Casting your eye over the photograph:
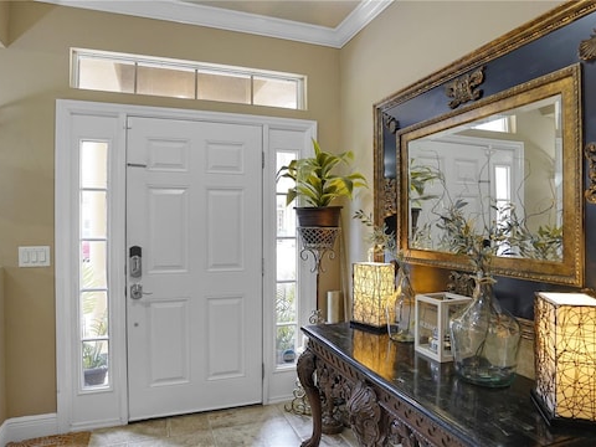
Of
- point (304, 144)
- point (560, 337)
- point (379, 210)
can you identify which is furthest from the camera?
point (304, 144)

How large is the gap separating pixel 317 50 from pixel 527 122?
192 cm

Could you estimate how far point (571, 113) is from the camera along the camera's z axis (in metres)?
1.31

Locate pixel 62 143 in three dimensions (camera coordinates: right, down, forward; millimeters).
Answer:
(-1482, -505, 2415)

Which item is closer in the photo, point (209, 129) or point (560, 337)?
point (560, 337)

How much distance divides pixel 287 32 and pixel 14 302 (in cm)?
257

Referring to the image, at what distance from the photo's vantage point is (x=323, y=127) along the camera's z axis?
3021 mm

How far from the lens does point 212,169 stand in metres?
2.74

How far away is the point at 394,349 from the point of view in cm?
170

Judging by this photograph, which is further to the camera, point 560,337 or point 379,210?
point 379,210

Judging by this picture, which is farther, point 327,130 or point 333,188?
point 327,130

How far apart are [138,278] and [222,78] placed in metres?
1.54

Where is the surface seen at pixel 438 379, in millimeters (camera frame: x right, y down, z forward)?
(495, 548, 1372)

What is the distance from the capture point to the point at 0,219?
2.31 meters

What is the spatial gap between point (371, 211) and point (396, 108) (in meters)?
0.67

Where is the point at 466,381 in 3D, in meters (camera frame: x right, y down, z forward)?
(0.58, 0.54, 1.34)

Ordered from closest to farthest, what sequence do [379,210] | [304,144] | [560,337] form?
[560,337] → [379,210] → [304,144]

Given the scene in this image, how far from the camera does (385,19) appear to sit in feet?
7.95

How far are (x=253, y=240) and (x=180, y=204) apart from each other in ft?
1.89

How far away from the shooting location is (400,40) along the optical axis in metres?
2.27

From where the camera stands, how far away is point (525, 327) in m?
1.48

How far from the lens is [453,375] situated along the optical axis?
1.40 meters

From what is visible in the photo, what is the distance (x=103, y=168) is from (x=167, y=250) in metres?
0.67
